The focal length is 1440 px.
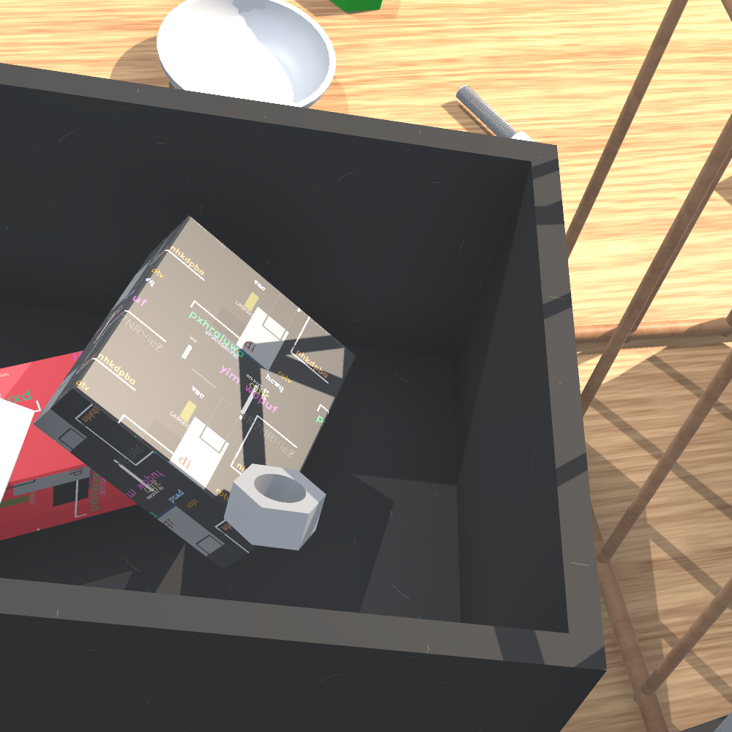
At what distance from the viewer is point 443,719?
417mm

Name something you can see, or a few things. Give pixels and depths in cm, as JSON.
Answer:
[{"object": "box", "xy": [197, 388], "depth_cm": 46.5}, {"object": "nut", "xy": [274, 506], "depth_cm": 43.1}]

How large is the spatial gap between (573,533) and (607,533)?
152 millimetres

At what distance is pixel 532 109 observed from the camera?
2.289ft

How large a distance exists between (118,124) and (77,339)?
0.353 feet

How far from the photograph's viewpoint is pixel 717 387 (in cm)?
45.1

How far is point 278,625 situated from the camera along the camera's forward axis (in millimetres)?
378

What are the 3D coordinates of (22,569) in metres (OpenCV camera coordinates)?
(-0.120, 0.071, 0.502)

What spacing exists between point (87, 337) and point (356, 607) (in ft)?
0.50

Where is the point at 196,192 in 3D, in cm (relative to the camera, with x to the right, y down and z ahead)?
(-6.1, -6.2, 51.6)

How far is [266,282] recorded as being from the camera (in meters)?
0.51

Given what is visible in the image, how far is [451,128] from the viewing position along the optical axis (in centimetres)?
67.9

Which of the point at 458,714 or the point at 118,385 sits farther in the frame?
the point at 118,385

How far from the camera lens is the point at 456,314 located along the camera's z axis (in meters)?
0.57

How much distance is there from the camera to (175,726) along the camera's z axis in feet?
1.39

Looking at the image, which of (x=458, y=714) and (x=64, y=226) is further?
(x=64, y=226)

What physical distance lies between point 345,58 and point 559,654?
1.263 feet

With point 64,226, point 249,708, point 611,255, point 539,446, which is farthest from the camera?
point 611,255
